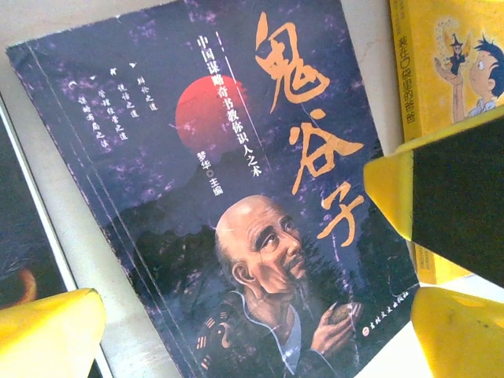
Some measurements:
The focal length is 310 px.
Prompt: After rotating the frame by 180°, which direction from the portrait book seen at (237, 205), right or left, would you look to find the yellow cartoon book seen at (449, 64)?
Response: left

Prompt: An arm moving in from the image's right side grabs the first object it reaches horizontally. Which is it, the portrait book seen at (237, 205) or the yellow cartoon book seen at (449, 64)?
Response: the yellow cartoon book

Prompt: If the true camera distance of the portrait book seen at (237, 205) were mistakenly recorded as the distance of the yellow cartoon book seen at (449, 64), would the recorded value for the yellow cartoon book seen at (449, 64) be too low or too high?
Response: too low

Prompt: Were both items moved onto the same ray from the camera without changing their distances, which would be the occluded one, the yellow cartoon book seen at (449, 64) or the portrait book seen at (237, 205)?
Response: the yellow cartoon book

